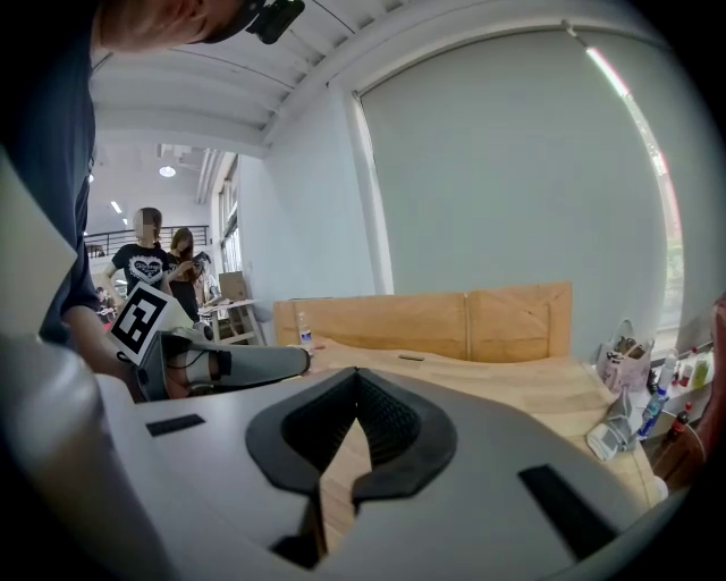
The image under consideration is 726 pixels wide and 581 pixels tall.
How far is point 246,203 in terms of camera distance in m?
2.162

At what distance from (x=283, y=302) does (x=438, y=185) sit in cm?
148.8

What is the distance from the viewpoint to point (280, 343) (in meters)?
1.608

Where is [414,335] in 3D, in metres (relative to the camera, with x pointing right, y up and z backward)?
(0.247, -0.224, -0.769)

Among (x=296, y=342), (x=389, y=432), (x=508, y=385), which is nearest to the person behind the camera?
(x=389, y=432)

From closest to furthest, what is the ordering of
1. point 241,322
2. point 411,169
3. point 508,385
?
point 508,385
point 411,169
point 241,322

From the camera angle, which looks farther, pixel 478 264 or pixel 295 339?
pixel 295 339

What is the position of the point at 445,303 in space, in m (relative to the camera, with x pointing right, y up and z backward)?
(0.347, -0.067, -0.672)

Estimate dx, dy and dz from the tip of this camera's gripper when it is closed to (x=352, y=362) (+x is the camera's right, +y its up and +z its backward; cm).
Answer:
(-3.8, -29.5, -65.1)

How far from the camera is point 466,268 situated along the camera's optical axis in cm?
78.8

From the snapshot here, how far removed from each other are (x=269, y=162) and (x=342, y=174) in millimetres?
1371

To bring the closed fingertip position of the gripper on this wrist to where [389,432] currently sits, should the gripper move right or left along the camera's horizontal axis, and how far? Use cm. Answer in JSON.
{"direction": "right", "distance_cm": 2.1}

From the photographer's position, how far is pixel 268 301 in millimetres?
1907

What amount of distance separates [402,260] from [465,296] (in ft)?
1.495

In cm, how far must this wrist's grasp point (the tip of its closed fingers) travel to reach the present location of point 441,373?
59.4

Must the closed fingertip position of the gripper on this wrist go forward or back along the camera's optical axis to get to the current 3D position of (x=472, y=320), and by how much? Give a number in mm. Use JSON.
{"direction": "forward", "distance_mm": 505}

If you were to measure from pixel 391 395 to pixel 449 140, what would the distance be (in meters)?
1.160

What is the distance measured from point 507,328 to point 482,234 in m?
0.458

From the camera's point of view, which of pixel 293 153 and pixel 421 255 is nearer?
pixel 421 255

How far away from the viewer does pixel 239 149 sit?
143.7cm

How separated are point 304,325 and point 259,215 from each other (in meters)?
1.716

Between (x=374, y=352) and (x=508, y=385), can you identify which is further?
(x=374, y=352)

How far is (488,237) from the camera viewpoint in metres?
0.705

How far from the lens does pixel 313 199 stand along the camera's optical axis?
117.8cm

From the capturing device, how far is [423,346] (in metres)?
0.748

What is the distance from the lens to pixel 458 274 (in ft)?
2.679

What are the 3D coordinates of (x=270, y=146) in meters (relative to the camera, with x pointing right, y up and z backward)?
(-1.103, 1.700, -1.582)
